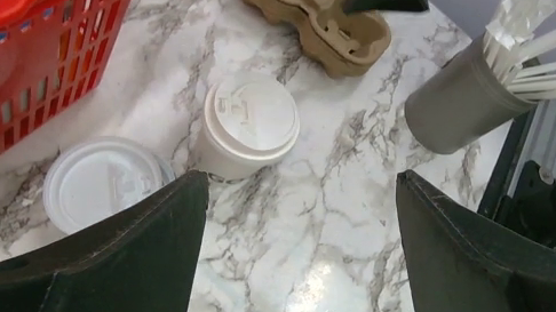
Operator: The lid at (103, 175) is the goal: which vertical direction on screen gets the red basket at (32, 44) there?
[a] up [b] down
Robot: b
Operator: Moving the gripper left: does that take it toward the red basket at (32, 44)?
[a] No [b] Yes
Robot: b
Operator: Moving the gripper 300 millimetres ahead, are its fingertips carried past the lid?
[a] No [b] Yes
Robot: b
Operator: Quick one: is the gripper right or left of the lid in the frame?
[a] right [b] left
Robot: a
